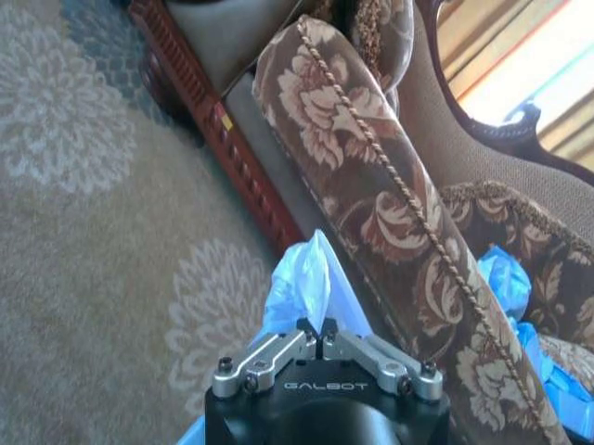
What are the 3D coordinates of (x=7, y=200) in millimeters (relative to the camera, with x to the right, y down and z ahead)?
(-426, -26, 435)

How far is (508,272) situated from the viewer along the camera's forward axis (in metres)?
1.030

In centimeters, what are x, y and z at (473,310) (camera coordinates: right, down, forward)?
(38.3, 14.2, 66.8)

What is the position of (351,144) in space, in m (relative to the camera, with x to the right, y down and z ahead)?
(0.104, -0.127, 0.632)

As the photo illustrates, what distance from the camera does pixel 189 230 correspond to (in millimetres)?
706

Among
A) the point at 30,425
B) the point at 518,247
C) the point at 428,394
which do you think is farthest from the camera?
the point at 518,247

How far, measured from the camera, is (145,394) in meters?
0.474

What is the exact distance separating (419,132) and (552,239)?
0.629m

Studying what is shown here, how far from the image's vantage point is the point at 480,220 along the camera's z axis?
1.185 meters

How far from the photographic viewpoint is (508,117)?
146.9cm

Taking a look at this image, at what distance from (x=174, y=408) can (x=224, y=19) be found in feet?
2.024

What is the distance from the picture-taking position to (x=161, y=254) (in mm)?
613

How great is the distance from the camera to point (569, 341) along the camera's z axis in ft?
4.112

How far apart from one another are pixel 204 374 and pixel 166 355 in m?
0.080

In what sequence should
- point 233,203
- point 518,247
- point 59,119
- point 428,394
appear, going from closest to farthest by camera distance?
point 428,394 → point 59,119 → point 233,203 → point 518,247

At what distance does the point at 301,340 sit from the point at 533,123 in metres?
1.706

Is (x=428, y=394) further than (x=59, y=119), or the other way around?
(x=59, y=119)

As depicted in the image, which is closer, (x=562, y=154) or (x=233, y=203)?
(x=233, y=203)

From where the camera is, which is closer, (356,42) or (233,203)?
(356,42)

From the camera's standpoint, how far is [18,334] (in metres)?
0.383

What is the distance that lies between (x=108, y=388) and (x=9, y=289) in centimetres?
16.0

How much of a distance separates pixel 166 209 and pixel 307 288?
556mm

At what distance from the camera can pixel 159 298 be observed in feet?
1.854
